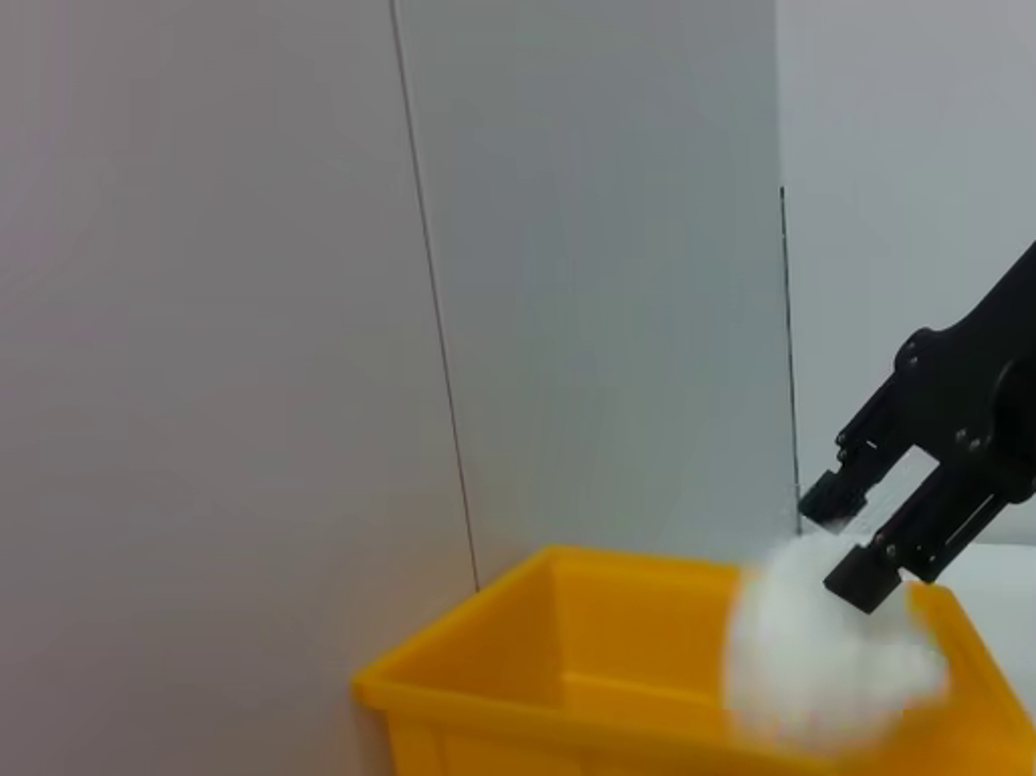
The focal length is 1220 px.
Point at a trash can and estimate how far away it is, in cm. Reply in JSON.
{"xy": [587, 696], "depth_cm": 55.6}
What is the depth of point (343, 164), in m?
0.427
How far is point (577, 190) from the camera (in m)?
0.574
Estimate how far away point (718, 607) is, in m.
0.517
